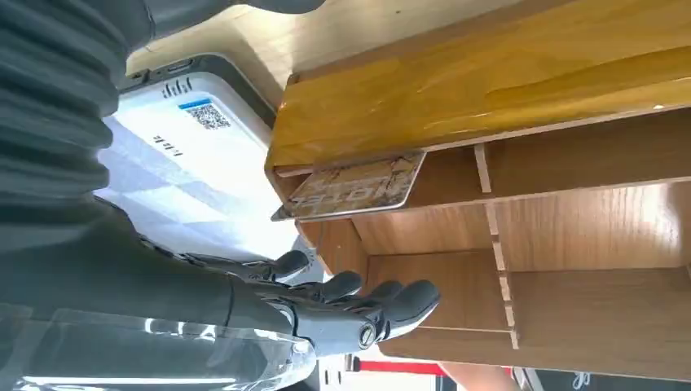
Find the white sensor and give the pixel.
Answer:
(183, 174)

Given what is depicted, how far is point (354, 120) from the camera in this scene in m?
0.164

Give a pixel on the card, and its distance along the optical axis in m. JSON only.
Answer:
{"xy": [354, 186], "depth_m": 0.134}

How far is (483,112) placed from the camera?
133 mm

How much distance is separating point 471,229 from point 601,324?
9.2 cm

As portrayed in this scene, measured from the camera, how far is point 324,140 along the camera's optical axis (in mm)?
167

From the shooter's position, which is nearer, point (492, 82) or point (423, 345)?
point (492, 82)

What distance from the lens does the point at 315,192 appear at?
0.468 ft

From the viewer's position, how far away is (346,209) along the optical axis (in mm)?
120

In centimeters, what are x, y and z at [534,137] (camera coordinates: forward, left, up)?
(15.3, -8.2, 2.6)

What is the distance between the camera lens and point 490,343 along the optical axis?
22.8 cm

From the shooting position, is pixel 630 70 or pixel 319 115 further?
pixel 319 115

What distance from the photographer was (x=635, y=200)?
7.24 inches

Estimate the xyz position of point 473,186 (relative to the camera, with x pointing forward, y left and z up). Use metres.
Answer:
(0.155, -0.056, 0.005)

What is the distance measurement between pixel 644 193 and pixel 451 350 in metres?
0.145

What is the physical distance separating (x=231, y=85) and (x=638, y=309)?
265 mm

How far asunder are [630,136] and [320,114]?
0.430ft

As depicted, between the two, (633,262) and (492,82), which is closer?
(492,82)

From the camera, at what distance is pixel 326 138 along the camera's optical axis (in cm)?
16.7
